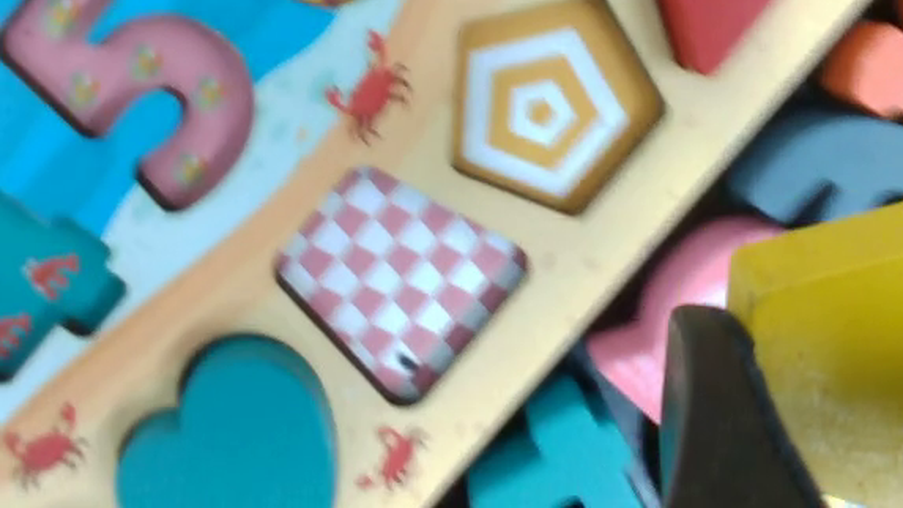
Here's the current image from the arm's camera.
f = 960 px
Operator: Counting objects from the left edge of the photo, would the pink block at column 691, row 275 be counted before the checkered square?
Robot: no
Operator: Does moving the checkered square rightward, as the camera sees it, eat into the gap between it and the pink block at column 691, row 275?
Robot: yes
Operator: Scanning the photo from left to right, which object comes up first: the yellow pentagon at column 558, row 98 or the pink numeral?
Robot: the pink numeral
